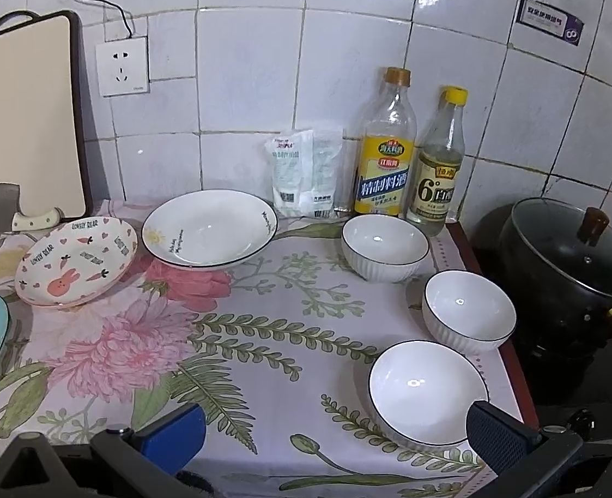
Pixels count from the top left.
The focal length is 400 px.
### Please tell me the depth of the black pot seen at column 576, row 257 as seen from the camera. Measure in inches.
around 22.3 inches

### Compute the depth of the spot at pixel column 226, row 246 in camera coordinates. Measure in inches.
around 24.0 inches

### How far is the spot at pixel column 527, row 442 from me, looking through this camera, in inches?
around 3.2 inches

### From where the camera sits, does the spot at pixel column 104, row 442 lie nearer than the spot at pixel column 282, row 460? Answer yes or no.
yes

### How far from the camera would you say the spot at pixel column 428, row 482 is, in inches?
around 14.1 inches

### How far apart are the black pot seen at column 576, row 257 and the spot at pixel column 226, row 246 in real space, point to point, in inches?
around 22.3 inches

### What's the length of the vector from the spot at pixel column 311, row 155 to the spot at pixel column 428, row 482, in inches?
around 19.3 inches

